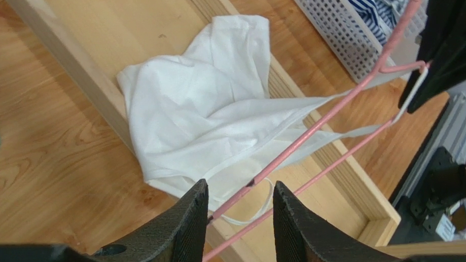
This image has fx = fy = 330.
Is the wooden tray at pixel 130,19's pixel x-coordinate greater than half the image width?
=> no
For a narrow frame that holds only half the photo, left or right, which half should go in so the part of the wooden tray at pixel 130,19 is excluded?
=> right
